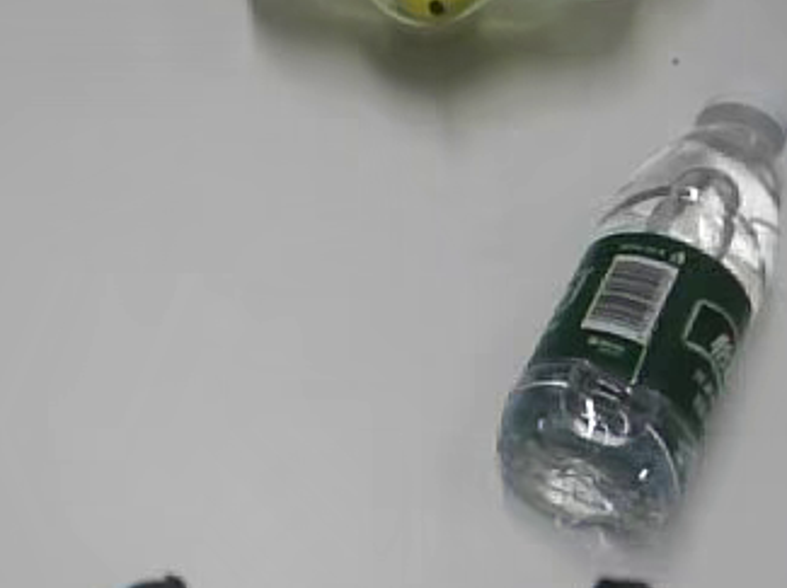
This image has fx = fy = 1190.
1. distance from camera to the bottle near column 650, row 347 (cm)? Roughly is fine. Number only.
35
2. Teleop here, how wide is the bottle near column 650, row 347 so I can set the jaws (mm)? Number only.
56
